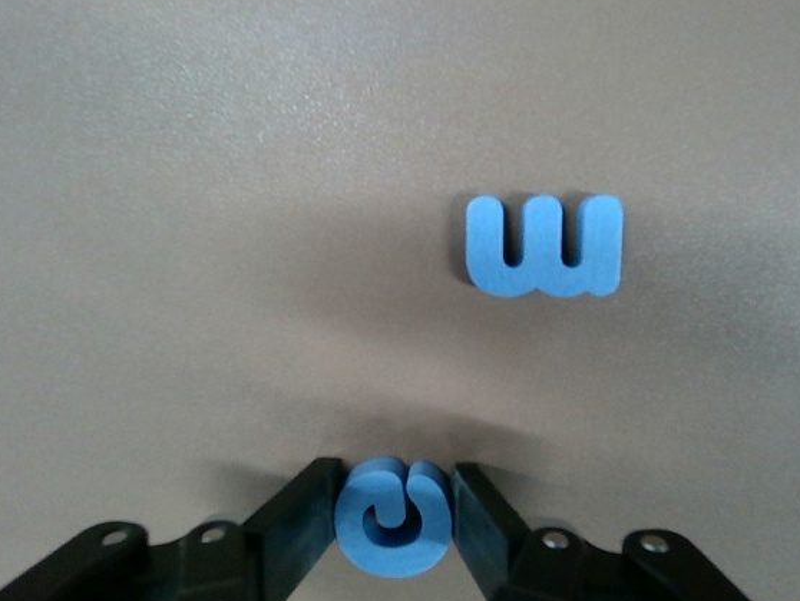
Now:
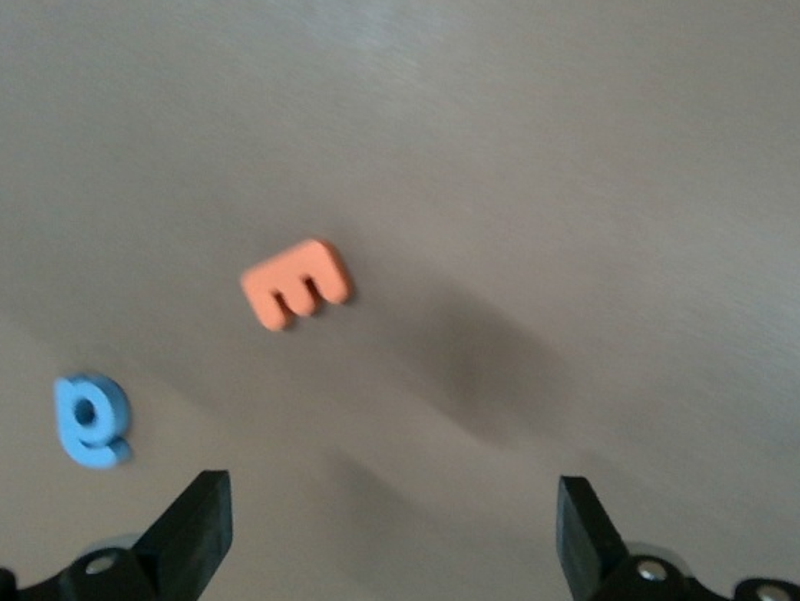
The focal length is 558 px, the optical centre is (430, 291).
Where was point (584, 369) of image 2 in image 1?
out of view
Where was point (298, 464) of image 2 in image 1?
out of view
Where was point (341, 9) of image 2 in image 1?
[629, 367]
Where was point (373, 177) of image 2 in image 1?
[709, 524]
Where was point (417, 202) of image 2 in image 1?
[767, 535]
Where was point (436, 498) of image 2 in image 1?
out of view
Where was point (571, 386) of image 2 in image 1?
out of view
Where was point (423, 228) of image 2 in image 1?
[780, 558]
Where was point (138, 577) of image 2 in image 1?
on the gripper
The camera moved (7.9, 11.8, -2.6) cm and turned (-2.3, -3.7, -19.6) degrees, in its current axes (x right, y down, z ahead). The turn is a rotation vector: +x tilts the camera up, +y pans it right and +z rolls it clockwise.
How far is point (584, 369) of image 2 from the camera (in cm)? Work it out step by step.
Same point in image 1: out of view, so can't triangulate
Depth ~ 17.7 cm
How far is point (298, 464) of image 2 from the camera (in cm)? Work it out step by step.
Same point in image 1: out of view, so can't triangulate
Depth ~ 19.9 cm
